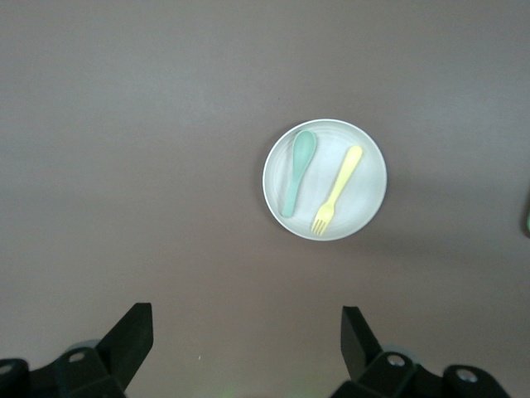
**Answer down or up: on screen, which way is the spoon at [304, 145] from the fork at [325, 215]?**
up

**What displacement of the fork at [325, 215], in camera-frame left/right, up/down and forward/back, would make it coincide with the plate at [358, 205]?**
right 0.057 m, up 0.017 m, back 0.001 m

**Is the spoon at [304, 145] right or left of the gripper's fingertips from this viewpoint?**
right

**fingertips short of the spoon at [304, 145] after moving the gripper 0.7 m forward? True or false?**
false

